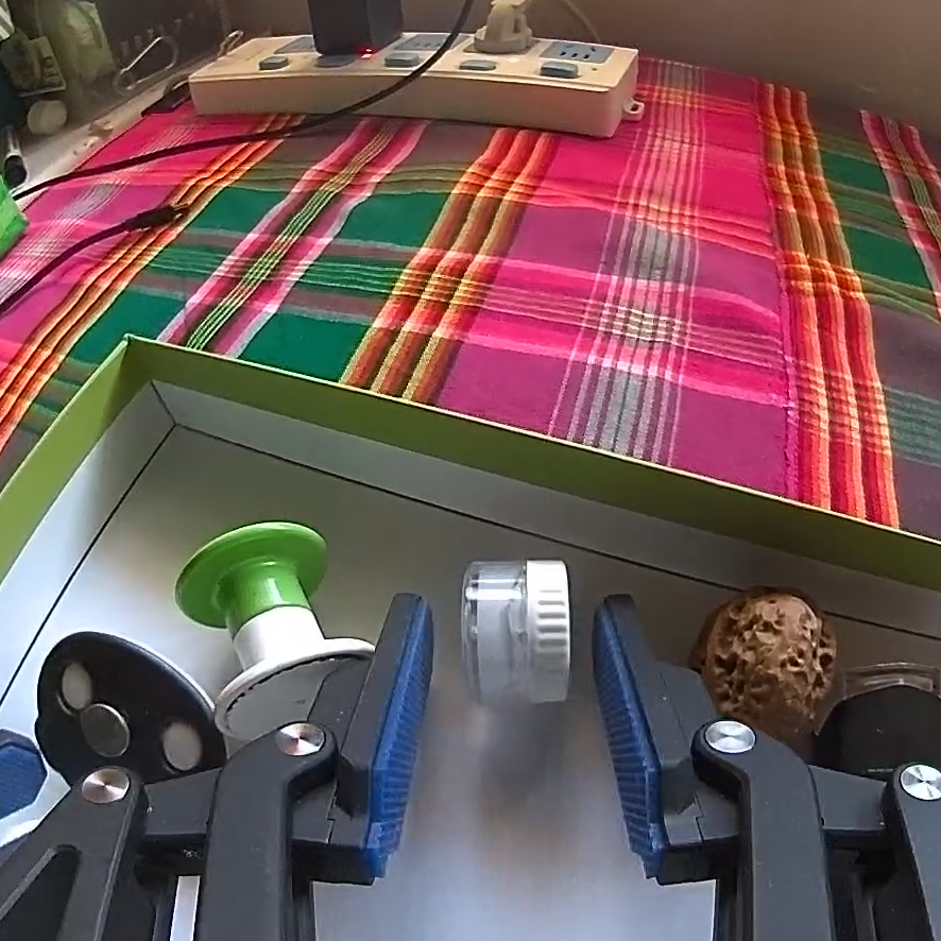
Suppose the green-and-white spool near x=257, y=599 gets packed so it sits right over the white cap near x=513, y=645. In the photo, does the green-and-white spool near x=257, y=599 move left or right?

right

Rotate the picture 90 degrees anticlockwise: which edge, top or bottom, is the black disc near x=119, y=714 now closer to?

bottom

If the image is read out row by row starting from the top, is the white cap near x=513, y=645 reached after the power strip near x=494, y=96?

yes

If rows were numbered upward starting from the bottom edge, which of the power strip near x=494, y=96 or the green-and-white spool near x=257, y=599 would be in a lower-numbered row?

the green-and-white spool

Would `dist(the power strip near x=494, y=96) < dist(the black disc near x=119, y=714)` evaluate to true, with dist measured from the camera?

no

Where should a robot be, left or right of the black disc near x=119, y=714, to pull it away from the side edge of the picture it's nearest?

right

